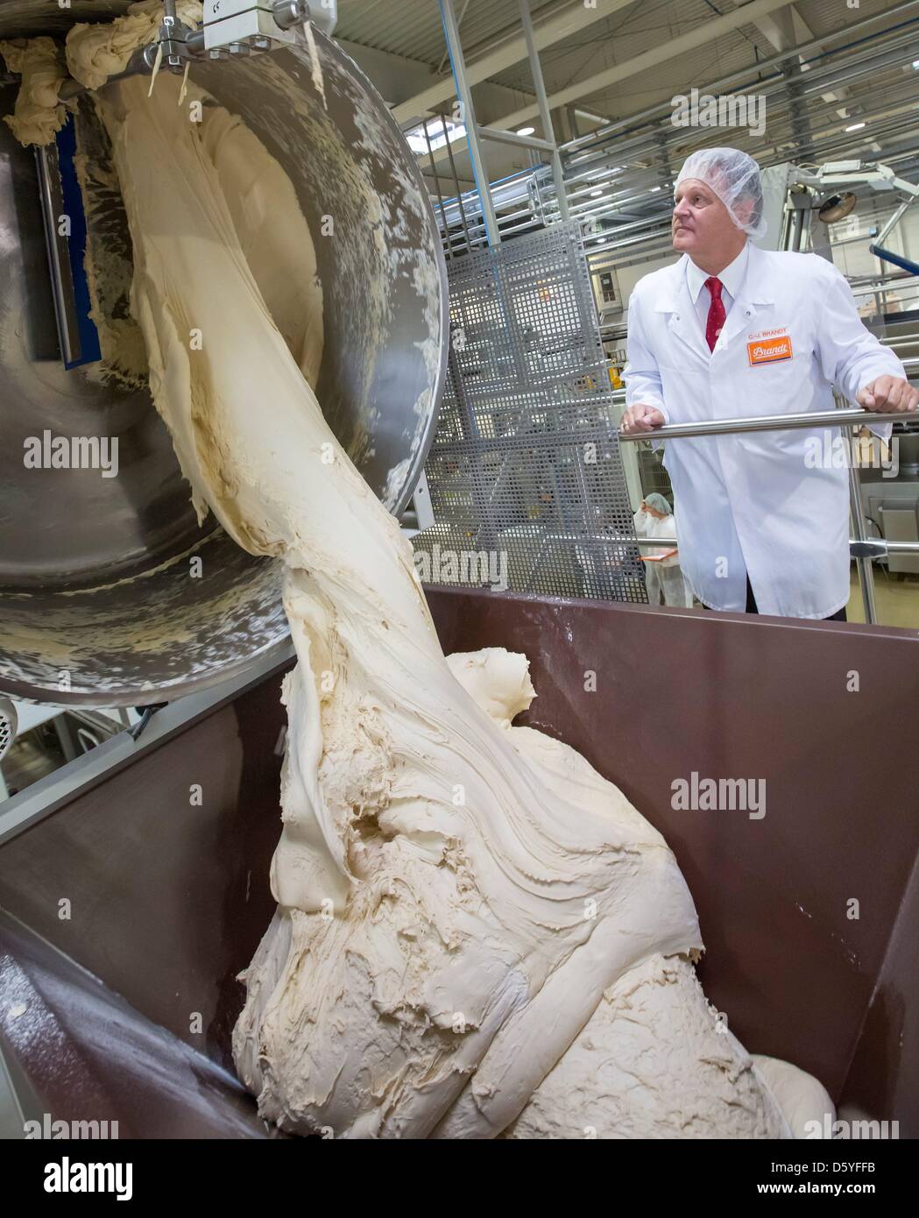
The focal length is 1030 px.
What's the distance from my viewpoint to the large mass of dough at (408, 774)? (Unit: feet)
~6.2 feet

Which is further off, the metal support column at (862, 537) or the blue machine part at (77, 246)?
The metal support column

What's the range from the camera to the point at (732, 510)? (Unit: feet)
~8.9 feet

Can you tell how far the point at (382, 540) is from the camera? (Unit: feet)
~6.7 feet

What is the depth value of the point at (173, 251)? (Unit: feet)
~6.7 feet

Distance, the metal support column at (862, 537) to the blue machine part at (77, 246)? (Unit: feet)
~7.0 feet

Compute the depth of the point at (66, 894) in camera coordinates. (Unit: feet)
~6.2 feet

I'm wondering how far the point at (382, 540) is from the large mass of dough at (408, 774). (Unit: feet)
~1.5 feet

